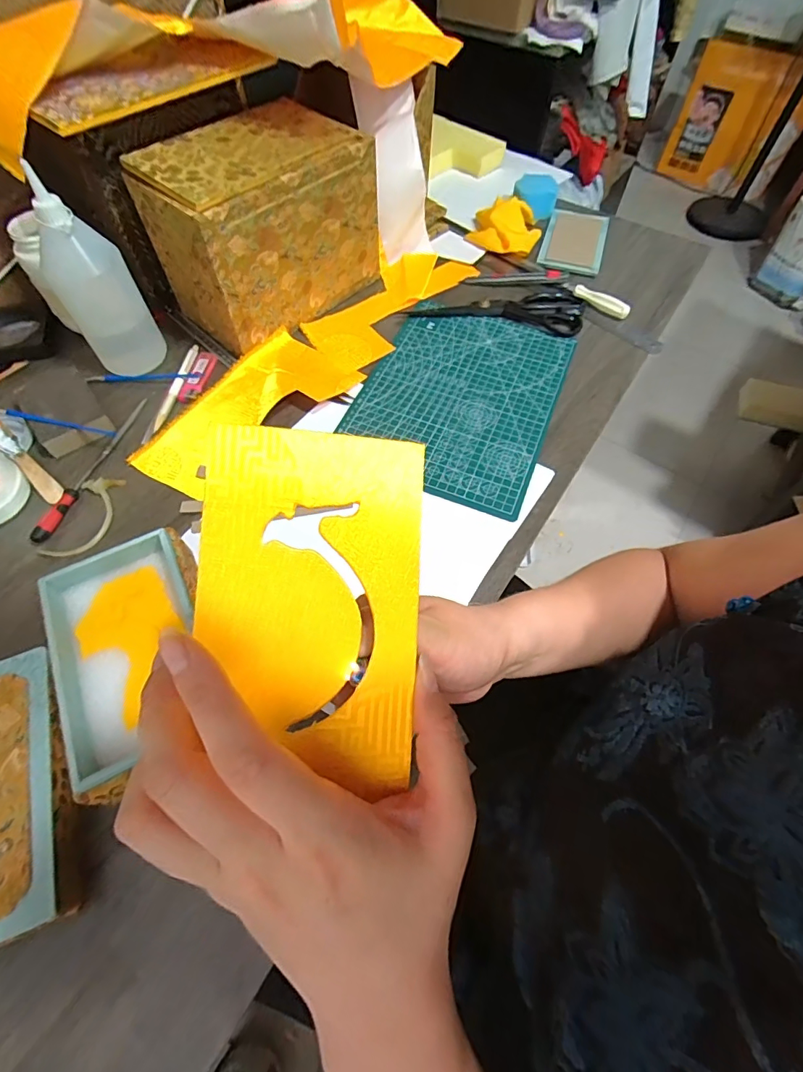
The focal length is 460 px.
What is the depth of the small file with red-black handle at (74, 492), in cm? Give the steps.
Edges: (143, 399), (33, 545)
Real size across the line of sight ≈ 18.8 cm
Size in pixels = √((143 - 33)² + (545 - 399)²) = 183 px
Depth = focal length × real size / size in pixels = 460 × 18.8 / 183 = 47.3 cm
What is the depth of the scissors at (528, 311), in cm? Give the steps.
Edges: (406, 313), (584, 313)
Real size across the line of sight ≈ 23.8 cm
Size in pixels = 584 - 406 = 178 px
Depth = focal length × real size / size in pixels = 460 × 23.8 / 178 = 61.5 cm
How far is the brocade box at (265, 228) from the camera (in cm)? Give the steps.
Edges: (151, 244), (374, 149)
Real size across the line of sight ≈ 29.2 cm
Size in pixels = √((374 - 151)² + (244 - 149)²) = 242 px
Depth = focal length × real size / size in pixels = 460 × 29.2 / 242 = 55.5 cm
